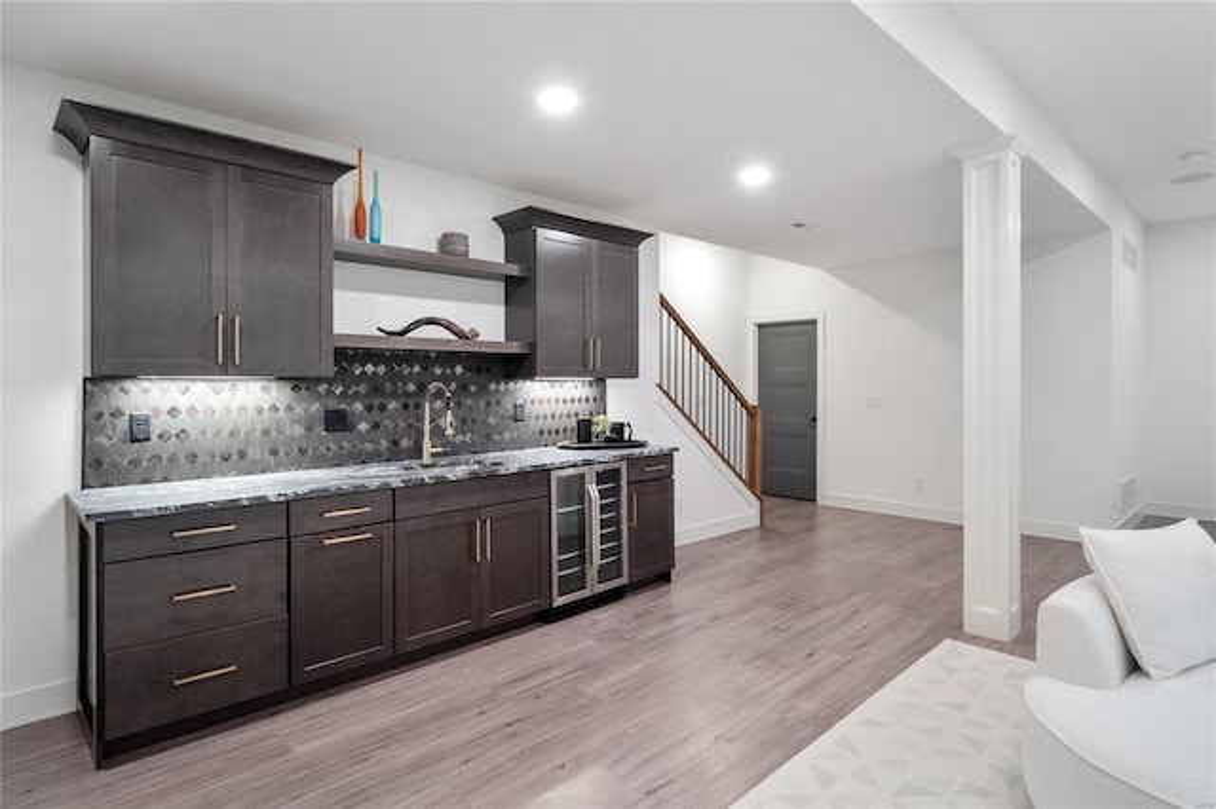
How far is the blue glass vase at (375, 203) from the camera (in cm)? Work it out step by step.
Endpoints: (375, 170), (375, 243)
Real size ≈ 38.6 cm
Apparent size = 243 - 170 = 73 px
Focal length ≈ 680 px
Depth = focal length * real size / apparent size = 680 * 38.6 / 73 = 359.6 cm
